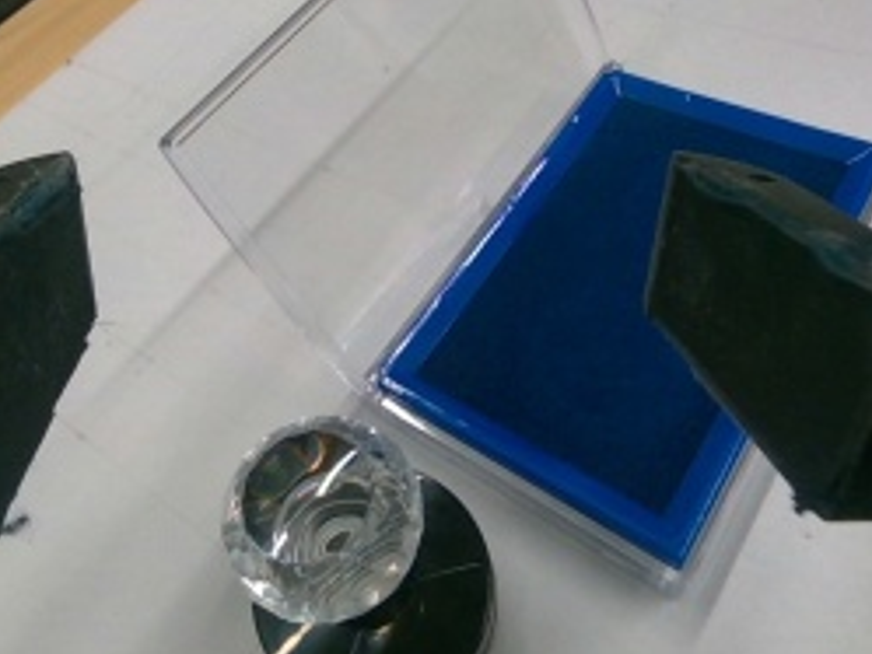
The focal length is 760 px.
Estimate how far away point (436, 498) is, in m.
0.17
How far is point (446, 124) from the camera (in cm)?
21.4
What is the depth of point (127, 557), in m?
0.20
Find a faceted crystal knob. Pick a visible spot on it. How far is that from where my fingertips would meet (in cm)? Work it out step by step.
Where the fingertips would meet: pixel (367, 216), depth ≈ 10.8 cm
Faceted crystal knob: pixel (323, 512), depth ≈ 12.5 cm
Forward = object depth - fingertip depth = 12.5 - 10.8 = 1.7 cm
Right of the fingertips ≈ -0.6 cm
Down from the fingertips ≈ 4.8 cm
Straight-line distance = √(forward² + right² + down²) = √(1.7² + (-0.6)² + 4.8²) = 5.1 cm
